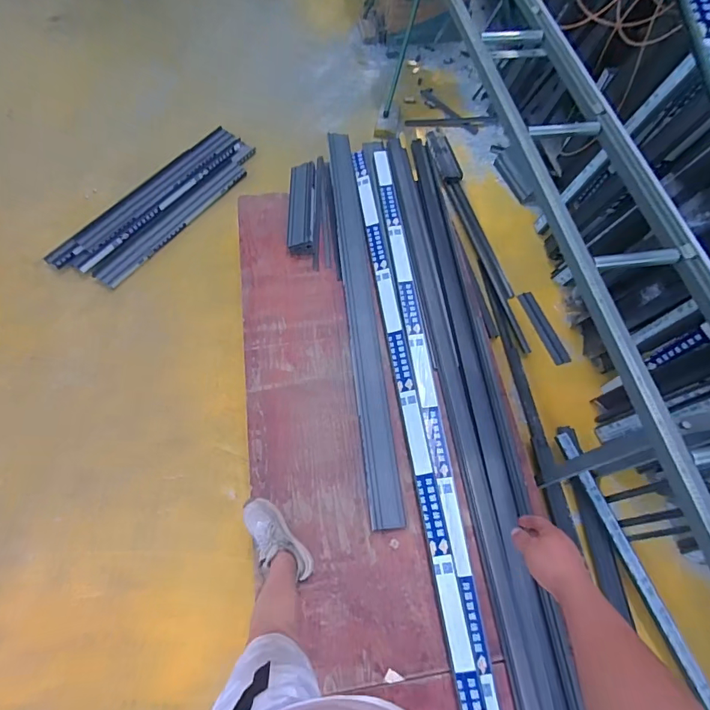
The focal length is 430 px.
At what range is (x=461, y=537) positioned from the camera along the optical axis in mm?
1324

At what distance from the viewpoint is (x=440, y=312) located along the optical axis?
1662mm

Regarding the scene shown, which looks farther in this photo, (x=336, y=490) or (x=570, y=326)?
(x=570, y=326)

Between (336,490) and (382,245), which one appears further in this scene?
(382,245)

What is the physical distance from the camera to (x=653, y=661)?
136.9 cm

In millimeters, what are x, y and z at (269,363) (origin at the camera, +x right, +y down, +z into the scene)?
(-311, 29, 1575)

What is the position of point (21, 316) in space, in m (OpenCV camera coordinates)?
(-1.390, -0.159, 1.808)

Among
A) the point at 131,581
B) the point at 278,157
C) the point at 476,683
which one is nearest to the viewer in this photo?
the point at 476,683

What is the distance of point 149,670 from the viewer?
1.39 meters

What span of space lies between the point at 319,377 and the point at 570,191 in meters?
1.38

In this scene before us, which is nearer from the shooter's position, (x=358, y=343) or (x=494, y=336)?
(x=358, y=343)

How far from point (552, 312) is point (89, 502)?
1997mm

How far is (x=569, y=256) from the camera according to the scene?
3.721 ft

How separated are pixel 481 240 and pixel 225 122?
1561 millimetres

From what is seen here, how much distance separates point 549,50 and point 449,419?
135.0cm

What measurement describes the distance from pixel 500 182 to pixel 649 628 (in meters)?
1.96

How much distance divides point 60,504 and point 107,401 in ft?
1.33

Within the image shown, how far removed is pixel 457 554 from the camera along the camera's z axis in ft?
4.29

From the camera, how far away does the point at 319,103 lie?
243.4 cm

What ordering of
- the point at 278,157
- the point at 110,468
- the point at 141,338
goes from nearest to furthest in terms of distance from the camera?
the point at 110,468 < the point at 141,338 < the point at 278,157

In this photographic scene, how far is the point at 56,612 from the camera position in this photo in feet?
4.57

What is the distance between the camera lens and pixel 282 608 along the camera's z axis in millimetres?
957

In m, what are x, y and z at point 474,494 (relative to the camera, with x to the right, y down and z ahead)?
(0.382, 0.443, 1.380)
